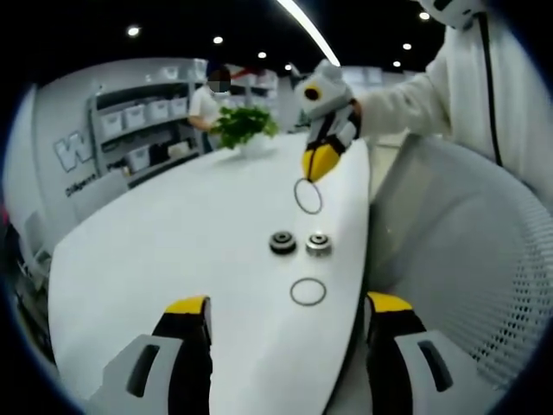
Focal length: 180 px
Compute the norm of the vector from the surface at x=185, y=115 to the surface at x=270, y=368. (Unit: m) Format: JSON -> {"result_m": 2.612}
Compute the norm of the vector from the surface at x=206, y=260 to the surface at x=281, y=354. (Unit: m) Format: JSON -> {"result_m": 0.194}
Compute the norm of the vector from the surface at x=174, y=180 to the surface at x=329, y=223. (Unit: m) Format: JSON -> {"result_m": 0.772}
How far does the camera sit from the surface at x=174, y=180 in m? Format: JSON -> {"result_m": 0.774}
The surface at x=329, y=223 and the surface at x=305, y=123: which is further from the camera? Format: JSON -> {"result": "surface at x=305, y=123"}
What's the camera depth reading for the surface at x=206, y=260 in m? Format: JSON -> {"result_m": 0.280}
